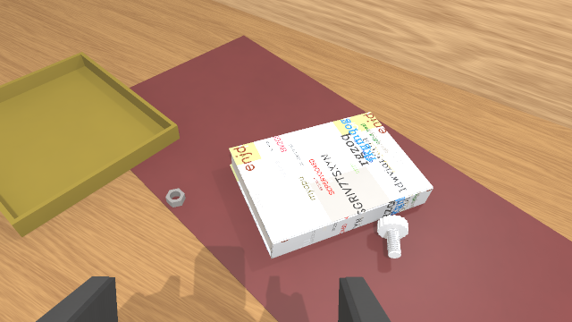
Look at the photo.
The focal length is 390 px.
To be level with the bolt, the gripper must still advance 244 millimetres.
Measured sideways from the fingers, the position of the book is 59 millimetres right.
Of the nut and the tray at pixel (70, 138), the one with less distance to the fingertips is the nut.
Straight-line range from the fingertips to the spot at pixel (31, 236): 328 millimetres.
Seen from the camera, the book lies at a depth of 393 millimetres.
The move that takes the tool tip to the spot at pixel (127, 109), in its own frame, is 171 millimetres left, 46 millimetres up and 373 millimetres forward.
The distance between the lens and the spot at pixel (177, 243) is 366 millimetres.
